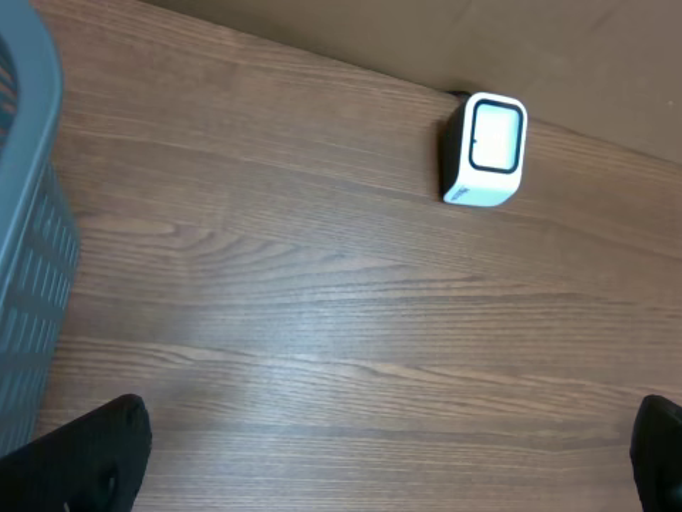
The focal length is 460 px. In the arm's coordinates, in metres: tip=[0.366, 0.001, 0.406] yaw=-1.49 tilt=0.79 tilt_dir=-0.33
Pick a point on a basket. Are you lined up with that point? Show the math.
Basket: pixel (0, 221)
Spot straight below the gripper: (228, 382)
Error right in the picture ≈ -0.119 m
Error up in the picture ≈ 0.071 m
Picture right, in the arm's axes = (cos(yaw), sin(yaw)) = (cos(-1.49), sin(-1.49)) = (0.081, -0.997)
Picture up, in the arm's axes = (-sin(yaw), cos(yaw)) = (0.997, 0.081)
Move = error right × picture right + error up × picture up = -0.119 × (0.081, -0.997) + 0.071 × (0.997, 0.081) = (0.061, 0.124) m
New position = tip + move = (0.366, 0.001) + (0.061, 0.124) = (0.427, 0.125) m
Length of the move = √(0.061² + 0.124²) = 0.138 m
Lined up (within 0.02 m)? 0.138 ≥ 0.02, so no
